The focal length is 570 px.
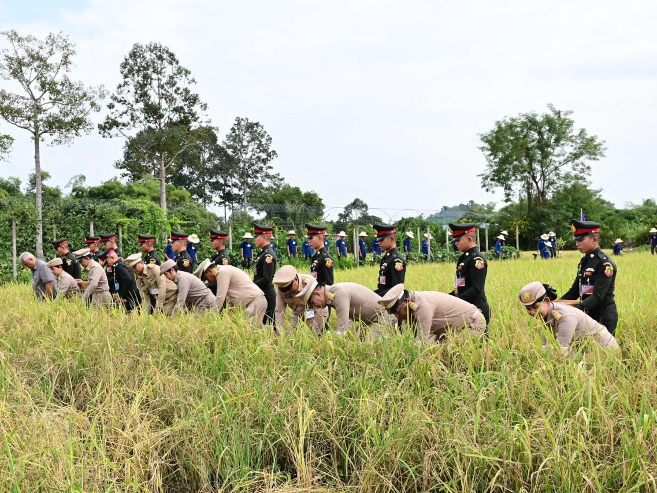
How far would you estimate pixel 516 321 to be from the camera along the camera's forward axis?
501 centimetres

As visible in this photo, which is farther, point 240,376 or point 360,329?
point 360,329

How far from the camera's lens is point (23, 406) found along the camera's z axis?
3.25 m

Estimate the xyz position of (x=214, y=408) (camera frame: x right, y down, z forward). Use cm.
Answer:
(-61, 86, 304)

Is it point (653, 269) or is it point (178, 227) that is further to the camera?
point (178, 227)

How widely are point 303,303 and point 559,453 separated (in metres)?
2.75

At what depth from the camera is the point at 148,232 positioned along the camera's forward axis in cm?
1584

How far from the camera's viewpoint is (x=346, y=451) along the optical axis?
2817 mm

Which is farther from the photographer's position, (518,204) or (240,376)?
(518,204)

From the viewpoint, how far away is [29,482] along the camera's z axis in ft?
8.20

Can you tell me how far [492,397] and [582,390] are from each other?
0.45m

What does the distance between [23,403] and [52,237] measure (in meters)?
12.3

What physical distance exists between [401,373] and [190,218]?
2188 centimetres

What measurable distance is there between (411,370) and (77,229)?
43.6 feet

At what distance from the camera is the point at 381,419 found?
9.14 ft

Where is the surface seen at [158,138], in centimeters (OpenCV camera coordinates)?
(-821, -522, 2773)

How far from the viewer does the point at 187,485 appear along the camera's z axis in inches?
109

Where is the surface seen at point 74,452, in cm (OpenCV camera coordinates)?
(-122, 99, 276)

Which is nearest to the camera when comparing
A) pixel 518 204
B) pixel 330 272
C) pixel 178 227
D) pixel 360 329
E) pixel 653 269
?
pixel 360 329

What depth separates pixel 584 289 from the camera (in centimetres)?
478

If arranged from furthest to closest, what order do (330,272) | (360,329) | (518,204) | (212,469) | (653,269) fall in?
(518,204)
(653,269)
(330,272)
(360,329)
(212,469)

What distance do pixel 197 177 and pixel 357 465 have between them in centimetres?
4389

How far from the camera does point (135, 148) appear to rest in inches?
1123
